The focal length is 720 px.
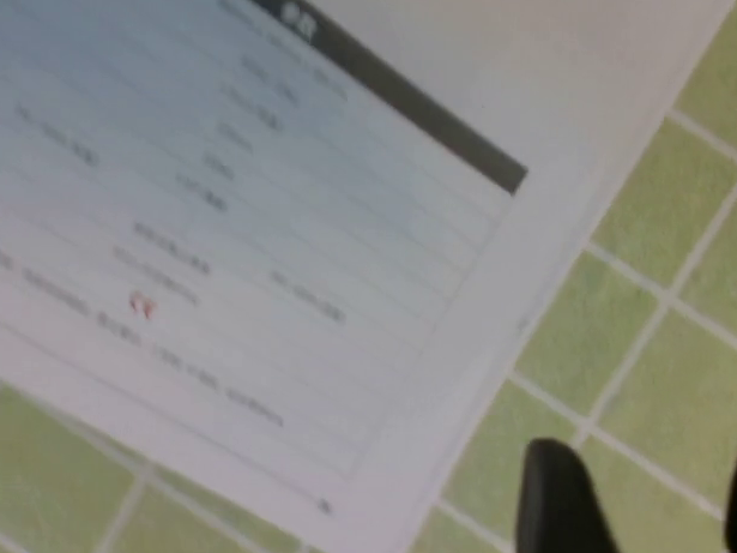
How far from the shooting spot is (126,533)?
0.692 ft

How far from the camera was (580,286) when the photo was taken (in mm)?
201

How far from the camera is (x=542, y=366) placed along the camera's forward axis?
203 millimetres

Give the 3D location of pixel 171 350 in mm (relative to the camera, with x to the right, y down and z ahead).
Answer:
(-55, 21, 204)

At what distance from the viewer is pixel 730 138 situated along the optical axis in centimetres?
19.7

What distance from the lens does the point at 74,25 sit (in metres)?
0.198

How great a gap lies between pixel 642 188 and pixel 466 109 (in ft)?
0.171

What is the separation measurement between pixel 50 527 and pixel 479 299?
141mm

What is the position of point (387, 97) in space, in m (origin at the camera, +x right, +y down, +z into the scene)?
(0.005, -0.048, 0.197)

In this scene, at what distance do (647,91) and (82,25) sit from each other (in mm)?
152

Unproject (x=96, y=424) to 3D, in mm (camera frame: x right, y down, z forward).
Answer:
(-78, 42, 207)

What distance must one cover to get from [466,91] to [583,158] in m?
0.036

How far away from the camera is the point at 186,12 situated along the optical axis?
0.645 ft

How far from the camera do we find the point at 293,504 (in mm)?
207

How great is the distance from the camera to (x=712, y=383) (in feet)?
0.661

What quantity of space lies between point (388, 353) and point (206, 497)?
0.067 meters

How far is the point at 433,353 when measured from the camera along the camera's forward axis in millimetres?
202

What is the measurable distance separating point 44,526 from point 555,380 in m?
0.154
